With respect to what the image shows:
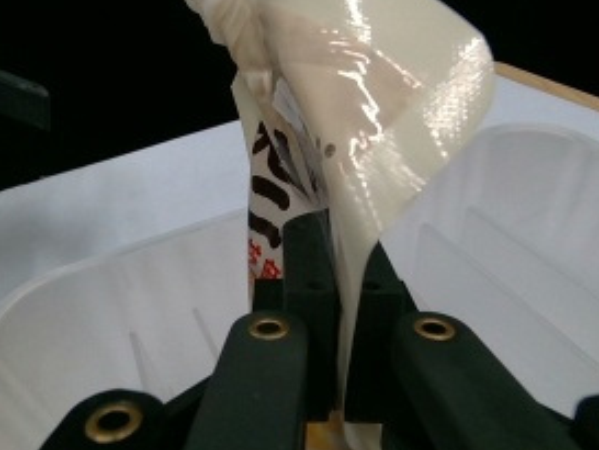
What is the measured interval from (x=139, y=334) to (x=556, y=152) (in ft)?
0.625

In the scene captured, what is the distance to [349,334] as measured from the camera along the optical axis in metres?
0.082

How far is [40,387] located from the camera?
0.502ft

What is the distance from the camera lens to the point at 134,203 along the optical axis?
361 millimetres

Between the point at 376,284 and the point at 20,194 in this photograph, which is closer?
the point at 376,284

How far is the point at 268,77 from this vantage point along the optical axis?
9.8 cm

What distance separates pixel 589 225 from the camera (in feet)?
0.661

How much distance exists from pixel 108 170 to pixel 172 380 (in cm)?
26.1

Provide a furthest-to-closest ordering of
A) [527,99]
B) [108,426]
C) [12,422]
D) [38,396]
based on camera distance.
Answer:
[527,99]
[38,396]
[12,422]
[108,426]

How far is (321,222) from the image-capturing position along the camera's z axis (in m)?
0.100

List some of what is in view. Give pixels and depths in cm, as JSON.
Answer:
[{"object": "pouch", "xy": [343, 106], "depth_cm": 8.6}]

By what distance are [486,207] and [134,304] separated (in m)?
0.161

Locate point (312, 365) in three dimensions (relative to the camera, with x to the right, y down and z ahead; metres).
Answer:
(0.002, 0.025, 0.084)

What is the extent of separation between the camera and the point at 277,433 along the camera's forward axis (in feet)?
0.177

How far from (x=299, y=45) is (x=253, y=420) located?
65mm

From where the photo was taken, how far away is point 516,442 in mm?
52

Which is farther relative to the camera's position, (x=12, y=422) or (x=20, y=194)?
(x=20, y=194)

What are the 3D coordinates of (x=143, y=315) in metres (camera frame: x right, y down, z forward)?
(-0.059, 0.034, 0.177)
